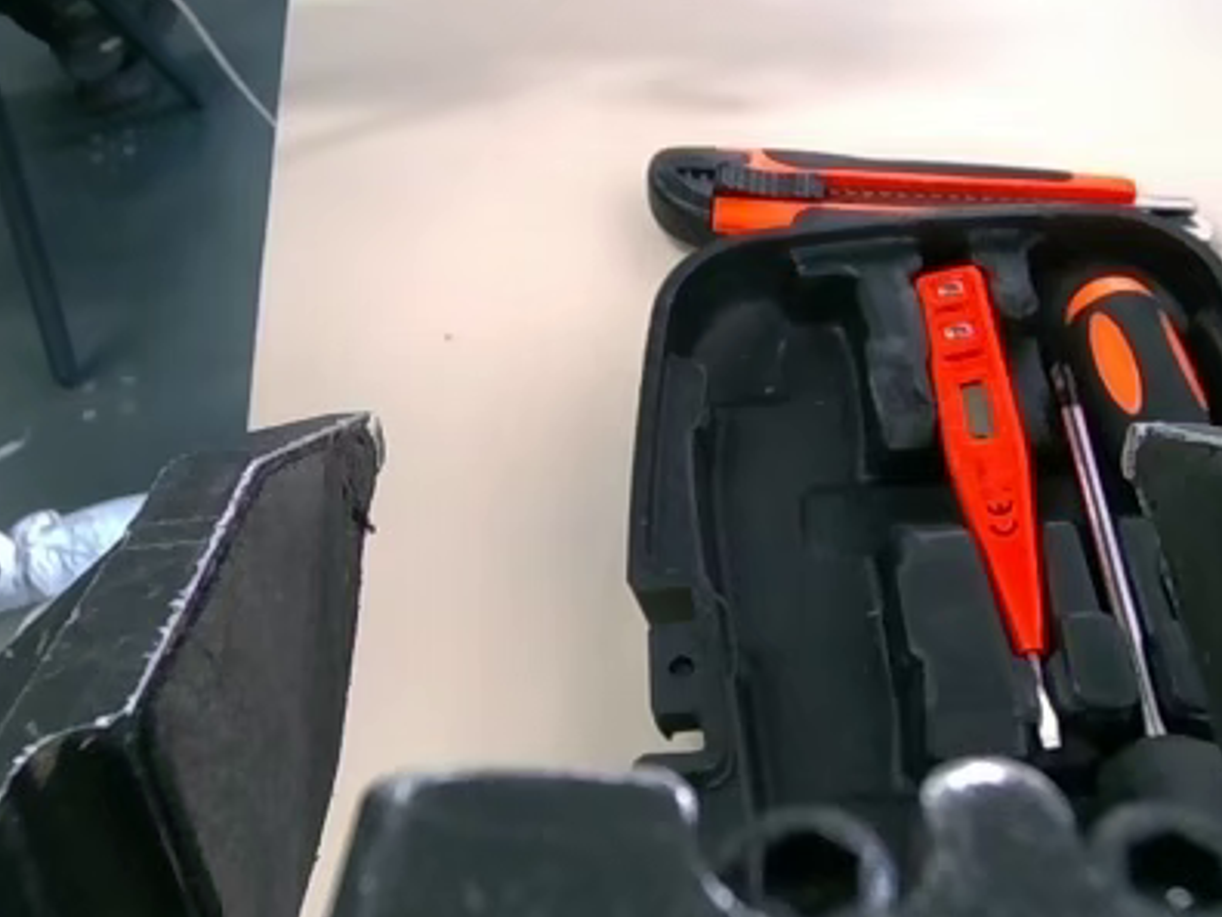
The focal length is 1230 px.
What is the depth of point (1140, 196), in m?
0.348
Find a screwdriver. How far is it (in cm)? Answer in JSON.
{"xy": [982, 433], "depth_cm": 27.2}
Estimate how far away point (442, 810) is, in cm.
5.0
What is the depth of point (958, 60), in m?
0.395
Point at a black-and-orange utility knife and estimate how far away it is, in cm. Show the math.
Pixel: (708, 192)
Endpoints: (649, 196), (1149, 196)
Size in pixels = 1149 - 649 = 500 px
Physical size ≈ 13.8 cm
Distance from the camera = focal length * physical size / size in pixels = 1230 * 13.8 / 500 = 33.9 cm
